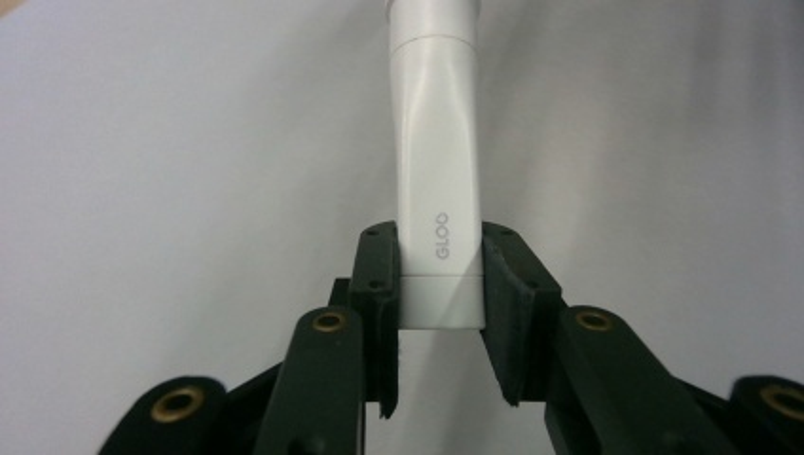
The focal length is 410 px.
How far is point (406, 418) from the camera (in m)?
0.131
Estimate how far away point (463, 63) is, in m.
0.089
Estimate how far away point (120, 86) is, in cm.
23.8
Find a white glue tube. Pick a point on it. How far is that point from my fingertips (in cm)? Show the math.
Where the fingertips would meet: at (436, 255), depth: about 11.4 cm
White glue tube: at (433, 65), depth: about 8.7 cm
Forward = object depth - fingertip depth = 8.7 - 11.4 = -2.7 cm
Right of the fingertips: about -0.3 cm
Down from the fingertips: about -4.2 cm
Total distance = sqrt(forward^2 + right^2 + down^2) = sqrt((-2.7)^2 + (-0.3)^2 + (-4.2)^2) = 5.0 cm
